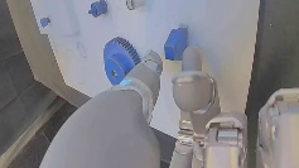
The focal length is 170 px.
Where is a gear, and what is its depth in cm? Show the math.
Pixel: (117, 58)
Opposite edges: (105, 71), (130, 44)
Size in pixels = √((130 − 105)² + (71 − 44)²) = 37 px
True size ≈ 4.4 cm
Distance = focal length × true size / size in pixels = 170 × 4.4 / 37 = 20.2 cm
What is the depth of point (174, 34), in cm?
13.4
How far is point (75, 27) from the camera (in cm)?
22.8
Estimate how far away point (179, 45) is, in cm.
13.4
